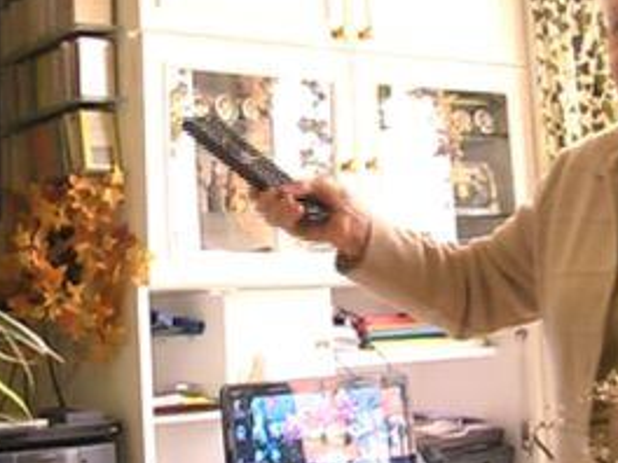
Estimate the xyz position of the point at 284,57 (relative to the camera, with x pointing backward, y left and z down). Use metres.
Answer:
(-2.65, 0.06, -0.38)

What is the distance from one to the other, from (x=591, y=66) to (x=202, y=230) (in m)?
1.18

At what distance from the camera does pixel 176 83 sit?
249cm

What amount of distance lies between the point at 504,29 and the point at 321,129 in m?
0.63

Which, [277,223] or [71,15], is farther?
[71,15]

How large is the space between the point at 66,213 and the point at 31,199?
123mm

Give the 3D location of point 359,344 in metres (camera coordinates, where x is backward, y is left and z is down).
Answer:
(-2.81, -0.11, 0.26)

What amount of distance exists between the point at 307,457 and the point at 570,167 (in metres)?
1.01

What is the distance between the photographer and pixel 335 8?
108 inches

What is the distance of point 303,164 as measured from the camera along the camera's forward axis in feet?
8.81

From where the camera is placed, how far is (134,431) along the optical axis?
7.98 ft

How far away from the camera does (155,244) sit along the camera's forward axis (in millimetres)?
2432

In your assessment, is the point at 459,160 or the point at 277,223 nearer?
the point at 277,223

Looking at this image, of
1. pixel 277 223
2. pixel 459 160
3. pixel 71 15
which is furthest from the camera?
pixel 459 160

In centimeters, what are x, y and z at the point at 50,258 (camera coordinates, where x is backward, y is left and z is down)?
(-250, 53, 6)

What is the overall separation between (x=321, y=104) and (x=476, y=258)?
932 millimetres

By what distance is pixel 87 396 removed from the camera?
8.49ft

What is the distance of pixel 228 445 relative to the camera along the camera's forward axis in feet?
7.91

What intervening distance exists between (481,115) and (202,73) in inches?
31.7

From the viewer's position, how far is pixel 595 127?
315 cm

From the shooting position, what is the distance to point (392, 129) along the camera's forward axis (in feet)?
9.30

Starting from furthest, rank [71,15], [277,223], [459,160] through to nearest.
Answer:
[459,160], [71,15], [277,223]
